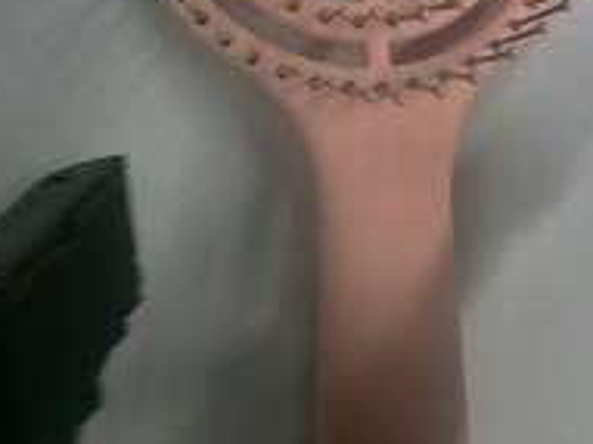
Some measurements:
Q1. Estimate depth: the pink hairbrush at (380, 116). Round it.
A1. Depth: 11 cm.

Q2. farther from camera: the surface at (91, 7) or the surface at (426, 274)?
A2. The surface at (91, 7) is further.

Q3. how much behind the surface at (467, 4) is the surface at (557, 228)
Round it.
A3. The surface at (557, 228) is farther by 2 cm.

